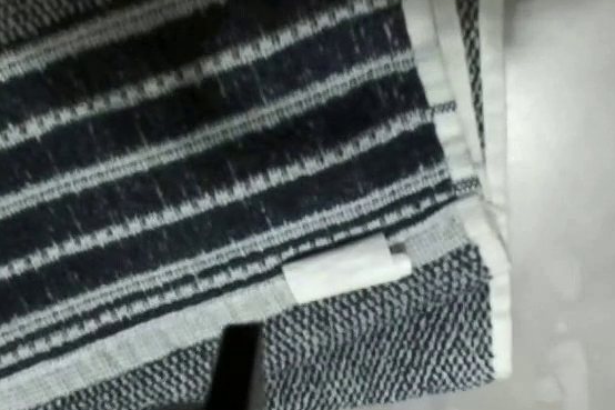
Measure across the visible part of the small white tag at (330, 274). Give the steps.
True size ≈ 3.7 cm
Opposite edges: (290, 288), (401, 252)
Apparent size = √((401 - 290)² + (288 - 252)²) = 117 px
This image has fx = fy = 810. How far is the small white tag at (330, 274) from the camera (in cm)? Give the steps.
Depth = focal length · true size / apparent size = 810 · 3.7 / 117 = 25.6 cm
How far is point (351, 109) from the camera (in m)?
0.241
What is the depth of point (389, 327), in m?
0.273
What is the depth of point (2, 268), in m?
0.265
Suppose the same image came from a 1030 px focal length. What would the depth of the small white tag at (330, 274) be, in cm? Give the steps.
Depth = focal length · true size / apparent size = 1030 · 3.7 / 117 = 32.6 cm
